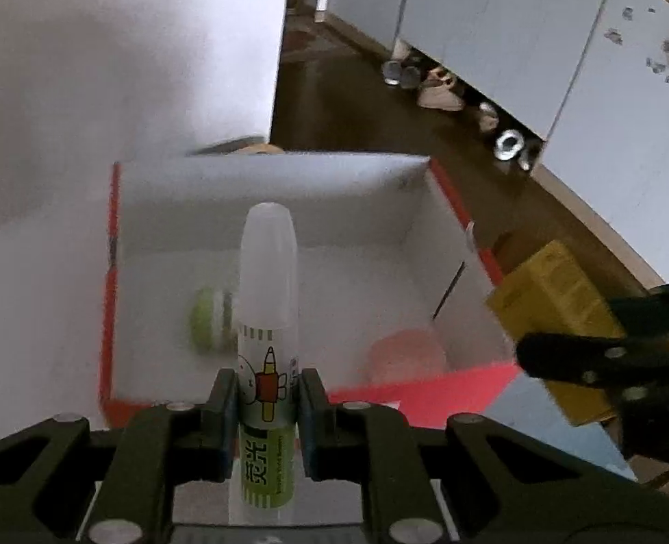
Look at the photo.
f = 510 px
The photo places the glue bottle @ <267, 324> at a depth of one hundred nineteen millimetres.
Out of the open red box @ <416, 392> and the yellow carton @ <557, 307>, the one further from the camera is the open red box.
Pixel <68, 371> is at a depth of three hundred forty-seven millimetres.
